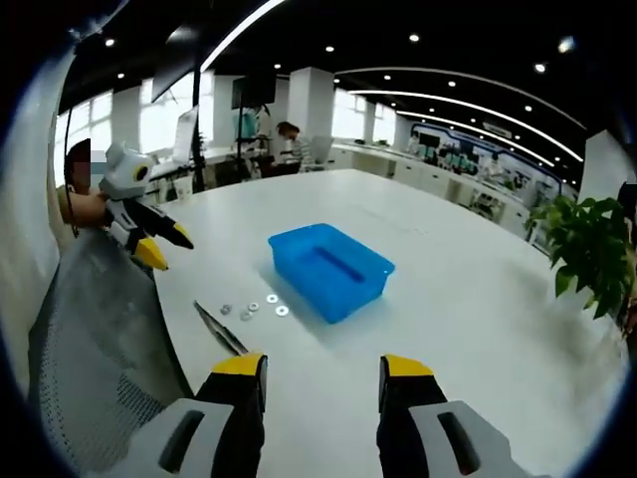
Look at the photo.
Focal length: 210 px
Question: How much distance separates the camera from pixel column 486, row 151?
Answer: about 3341 millimetres

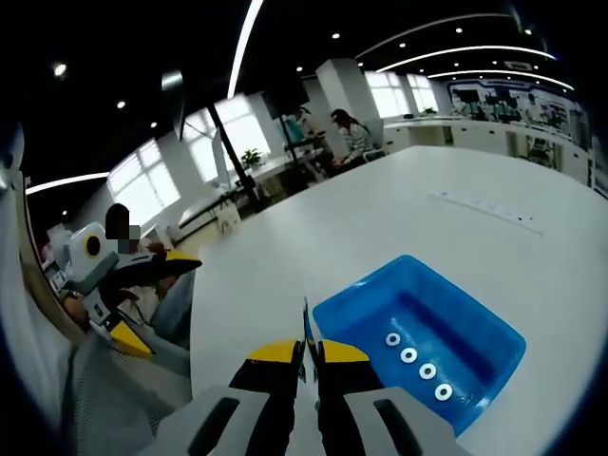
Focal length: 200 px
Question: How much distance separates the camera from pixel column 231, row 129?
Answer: about 3461 millimetres

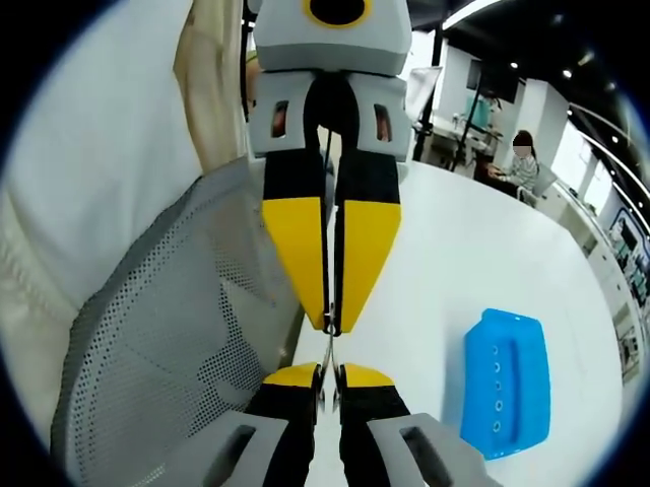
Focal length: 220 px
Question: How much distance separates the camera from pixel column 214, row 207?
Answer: about 173 millimetres

